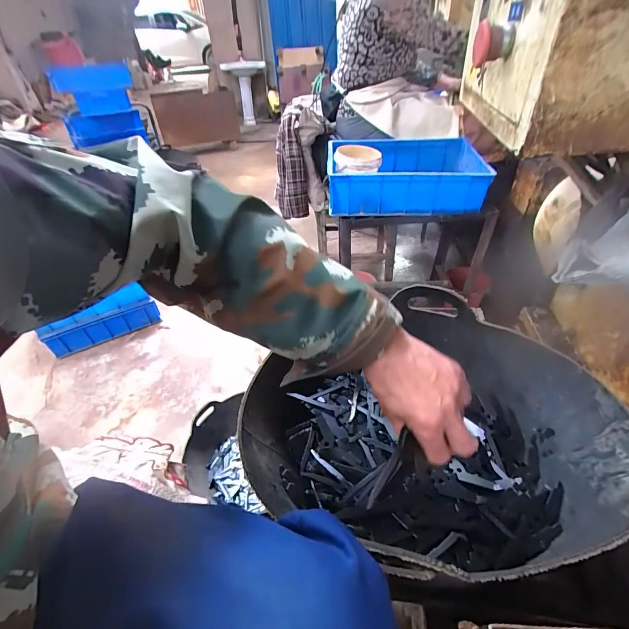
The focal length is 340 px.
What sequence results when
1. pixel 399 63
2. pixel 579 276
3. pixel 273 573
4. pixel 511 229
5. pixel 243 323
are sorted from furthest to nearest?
1. pixel 511 229
2. pixel 399 63
3. pixel 579 276
4. pixel 243 323
5. pixel 273 573

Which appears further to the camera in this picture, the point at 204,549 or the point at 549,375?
the point at 549,375

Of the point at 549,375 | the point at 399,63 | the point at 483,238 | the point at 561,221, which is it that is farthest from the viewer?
the point at 399,63

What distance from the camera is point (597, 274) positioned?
36.2 centimetres

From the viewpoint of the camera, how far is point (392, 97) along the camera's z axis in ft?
4.31

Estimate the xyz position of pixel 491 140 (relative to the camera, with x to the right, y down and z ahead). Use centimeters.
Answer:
(71.7, -70.5, 136.8)

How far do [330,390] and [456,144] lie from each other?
3.869 ft

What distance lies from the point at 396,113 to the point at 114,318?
5.509ft

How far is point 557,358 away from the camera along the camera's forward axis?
0.45m

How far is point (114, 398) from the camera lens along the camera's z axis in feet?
5.03

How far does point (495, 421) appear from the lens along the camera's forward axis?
1.642 ft

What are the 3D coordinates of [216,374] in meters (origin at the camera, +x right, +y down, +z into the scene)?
(-0.458, 0.279, 1.571)

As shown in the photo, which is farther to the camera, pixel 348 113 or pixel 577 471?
pixel 348 113

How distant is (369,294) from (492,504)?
11.34 inches

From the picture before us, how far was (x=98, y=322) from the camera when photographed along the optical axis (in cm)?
176.4

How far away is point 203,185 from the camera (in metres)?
0.29

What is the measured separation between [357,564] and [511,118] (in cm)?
42.4

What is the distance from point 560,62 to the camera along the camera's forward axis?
0.27 meters

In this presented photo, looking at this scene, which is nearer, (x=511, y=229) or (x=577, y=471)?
(x=577, y=471)

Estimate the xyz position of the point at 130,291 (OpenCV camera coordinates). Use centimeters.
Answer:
(-90.7, -11.3, 166.2)

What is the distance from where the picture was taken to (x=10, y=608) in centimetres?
16.9

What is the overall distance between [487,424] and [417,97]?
4.544 ft

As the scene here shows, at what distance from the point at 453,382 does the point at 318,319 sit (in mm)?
146
